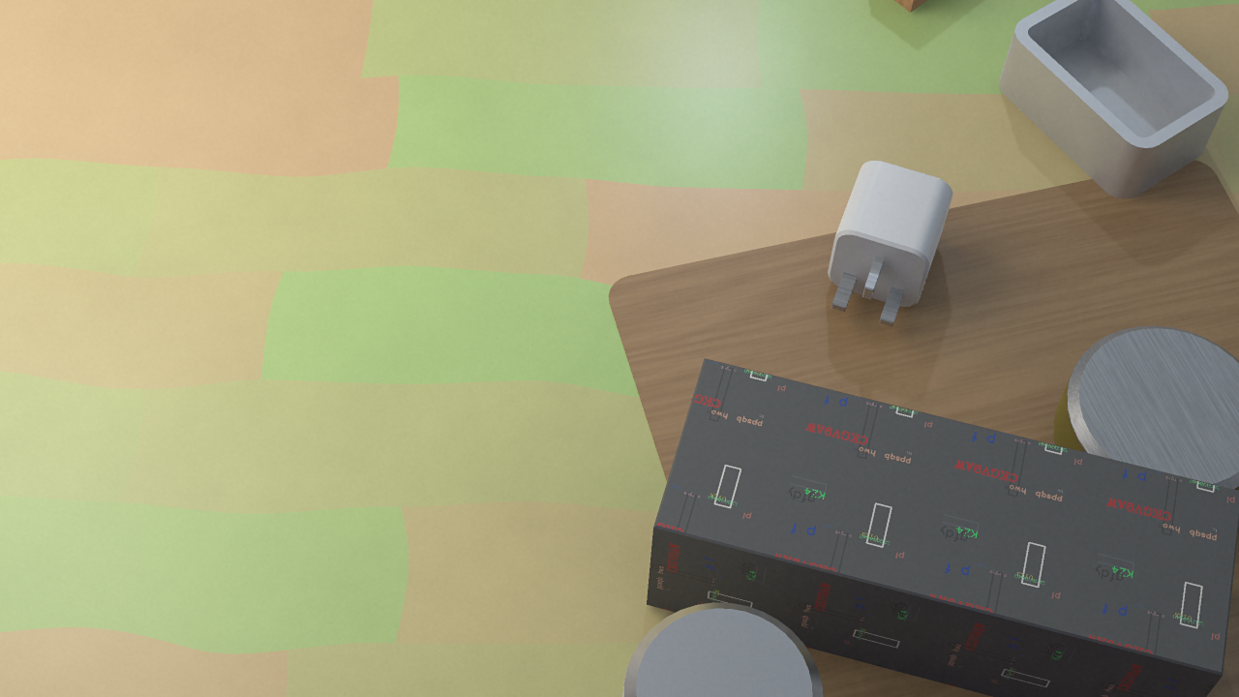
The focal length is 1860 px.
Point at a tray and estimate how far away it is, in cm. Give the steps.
Location: (1122, 81)
Edge pixels: (1033, 12), (1189, 161)
Size in the image = √((1189 - 1033)² + (161 - 12)²) = 216 px
Physical size ≈ 10.2 cm
Distance from the camera = focal length × physical size / size in the image = 1860 × 10.2 / 216 = 87.8 cm
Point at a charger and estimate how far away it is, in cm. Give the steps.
Location: (888, 236)
Edge pixels: (839, 227), (932, 259)
Size in the image = √((932 - 839)² + (259 - 227)²) = 98 px
Physical size ≈ 4.3 cm
Distance from the camera = focal length × physical size / size in the image = 1860 × 4.3 / 98 = 81.6 cm
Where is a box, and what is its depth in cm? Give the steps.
Location: (944, 544)
Edge pixels: (667, 482), (1227, 621)
Size in the image = √((1227 - 667)² + (621 - 482)²) = 577 px
Physical size ≈ 21.3 cm
Distance from the camera = focal length × physical size / size in the image = 1860 × 21.3 / 577 = 68.7 cm
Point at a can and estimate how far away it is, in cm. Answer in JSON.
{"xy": [1156, 404], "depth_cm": 77.7}
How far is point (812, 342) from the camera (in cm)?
83.1
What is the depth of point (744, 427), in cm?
72.5
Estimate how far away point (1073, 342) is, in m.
0.834
